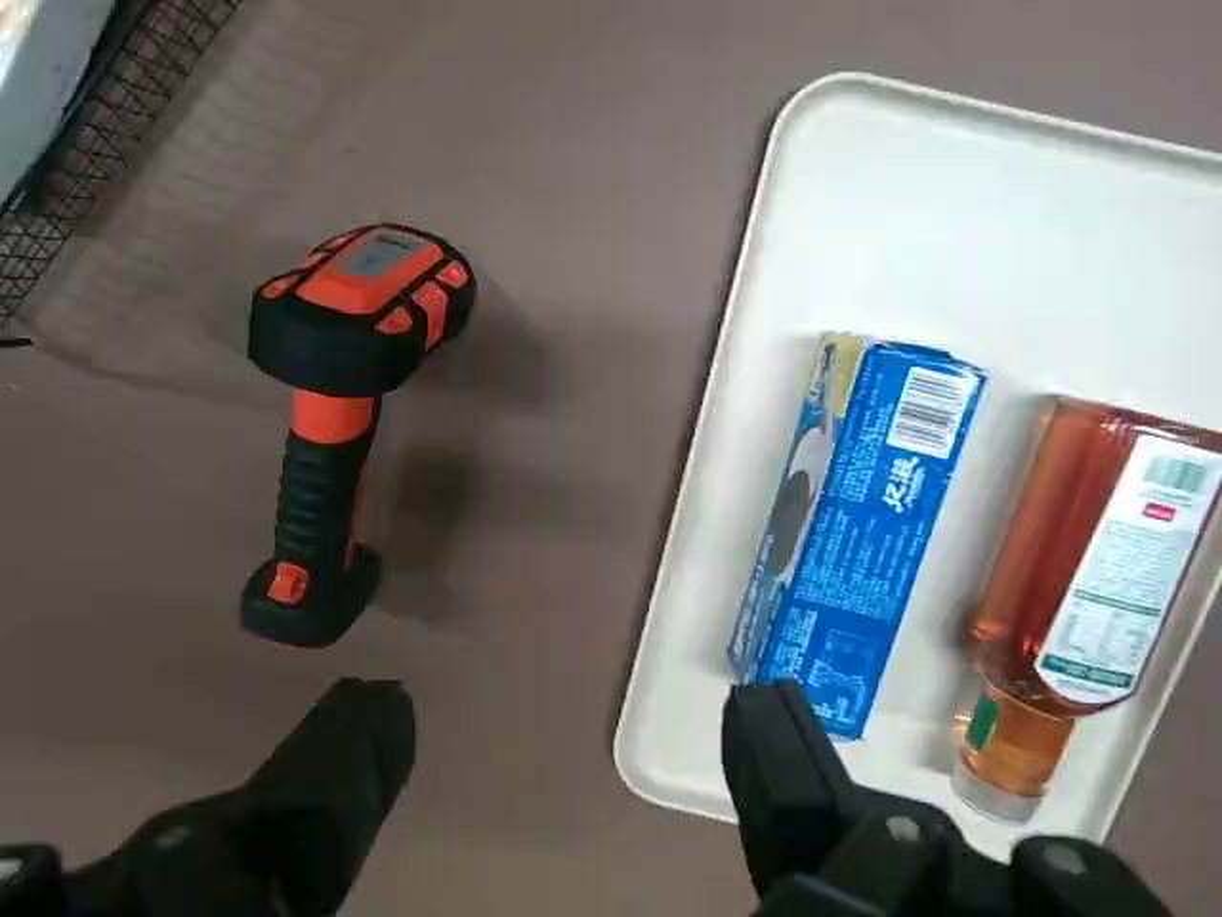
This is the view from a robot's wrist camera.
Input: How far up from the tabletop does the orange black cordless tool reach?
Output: approx. 3.6 inches
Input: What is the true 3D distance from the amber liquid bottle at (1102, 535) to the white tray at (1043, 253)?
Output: approx. 5.2 inches
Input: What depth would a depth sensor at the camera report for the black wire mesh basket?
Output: approx. 13.8 inches
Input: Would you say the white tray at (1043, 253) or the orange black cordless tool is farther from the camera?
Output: the white tray
